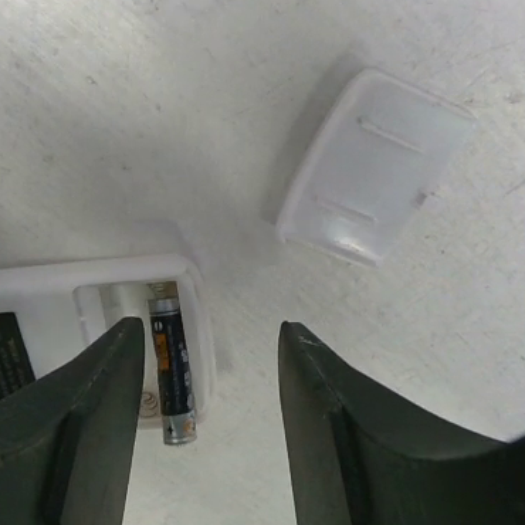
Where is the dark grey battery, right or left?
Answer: left
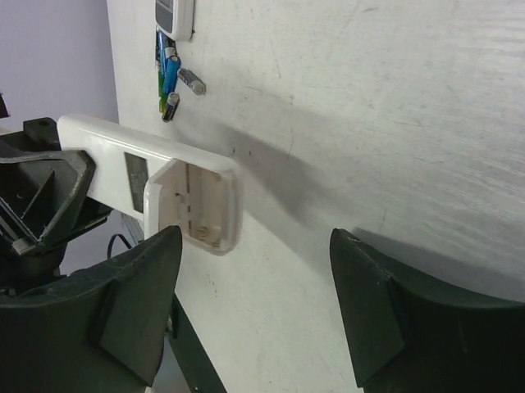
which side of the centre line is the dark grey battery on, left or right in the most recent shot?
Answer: left
